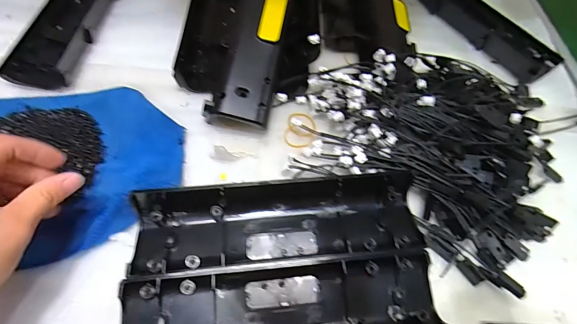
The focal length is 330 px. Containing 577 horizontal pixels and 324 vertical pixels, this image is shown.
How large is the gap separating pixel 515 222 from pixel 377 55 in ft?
0.673

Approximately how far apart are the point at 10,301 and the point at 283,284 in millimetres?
213

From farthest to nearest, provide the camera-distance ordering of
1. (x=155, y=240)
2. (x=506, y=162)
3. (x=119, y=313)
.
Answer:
1. (x=506, y=162)
2. (x=155, y=240)
3. (x=119, y=313)

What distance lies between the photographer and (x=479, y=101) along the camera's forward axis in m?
0.344

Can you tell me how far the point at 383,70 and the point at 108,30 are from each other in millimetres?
340

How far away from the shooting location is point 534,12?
1.632ft

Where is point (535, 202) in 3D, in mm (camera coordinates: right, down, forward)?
(251, 41, 332)

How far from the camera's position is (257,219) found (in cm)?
30.0

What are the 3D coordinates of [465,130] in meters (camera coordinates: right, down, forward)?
(0.177, -0.032, 0.329)

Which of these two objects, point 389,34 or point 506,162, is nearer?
point 506,162

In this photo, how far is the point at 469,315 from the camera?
282 mm

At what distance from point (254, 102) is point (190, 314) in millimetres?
201

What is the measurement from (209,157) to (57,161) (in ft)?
0.420

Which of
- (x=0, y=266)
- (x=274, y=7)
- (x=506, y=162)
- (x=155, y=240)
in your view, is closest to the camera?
(x=0, y=266)

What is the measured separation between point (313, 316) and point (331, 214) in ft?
0.288

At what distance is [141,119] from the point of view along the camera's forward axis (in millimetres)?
326

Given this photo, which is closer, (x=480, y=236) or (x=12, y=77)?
(x=480, y=236)

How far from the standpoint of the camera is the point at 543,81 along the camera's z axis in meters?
0.418

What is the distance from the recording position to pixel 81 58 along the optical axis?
0.378m

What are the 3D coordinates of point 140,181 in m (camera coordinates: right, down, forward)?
(-0.136, 0.018, 0.303)

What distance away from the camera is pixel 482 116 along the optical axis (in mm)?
328

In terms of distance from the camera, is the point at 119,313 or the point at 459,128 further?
the point at 459,128

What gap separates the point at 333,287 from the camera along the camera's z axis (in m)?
0.276
